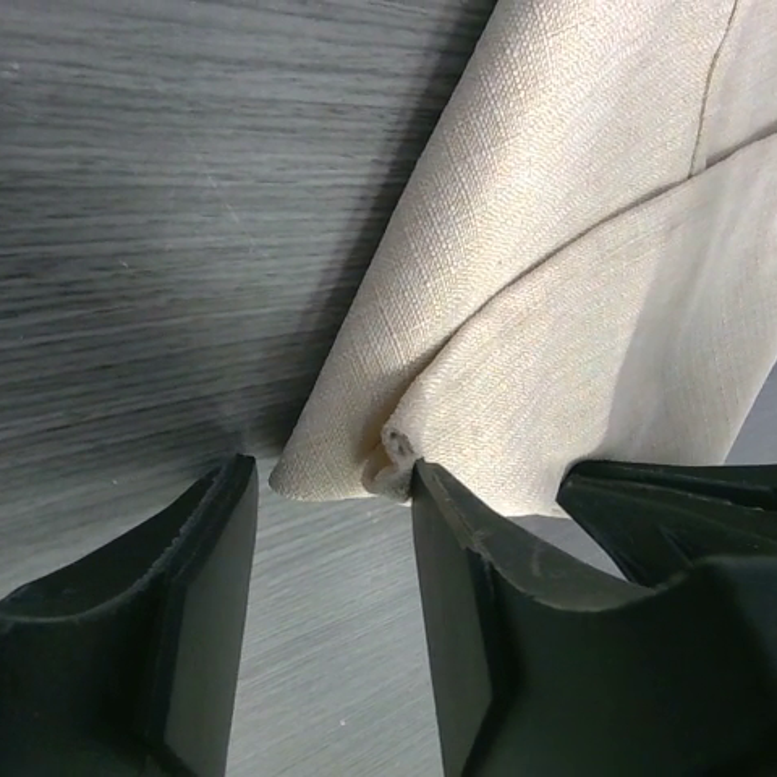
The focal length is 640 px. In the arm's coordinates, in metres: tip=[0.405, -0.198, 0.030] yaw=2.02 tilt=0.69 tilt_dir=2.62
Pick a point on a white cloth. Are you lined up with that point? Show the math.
White cloth: at (630, 201)
Where the gripper would land, going straight down: (325, 463)
Offset right in the image ~ 0.109 m
Offset up in the image ~ 0.049 m
Image right, in the arm's axes = (cos(yaw), sin(yaw)) = (cos(2.02), sin(2.02)) = (-0.434, 0.901)
Image up, in the arm's axes = (-sin(yaw), cos(yaw)) = (-0.901, -0.434)
Move = offset right * image right + offset up * image up = 0.109 * (-0.434, 0.901) + 0.049 * (-0.901, -0.434) = (-0.091, 0.077) m
Target = tip + move = (0.405, -0.198) + (-0.091, 0.077) = (0.314, -0.121) m
Distance to move = sqrt((-0.091)**2 + 0.077**2) = 0.119 m
Lined up (within 0.02 m)? 0.119 >= 0.02, so no
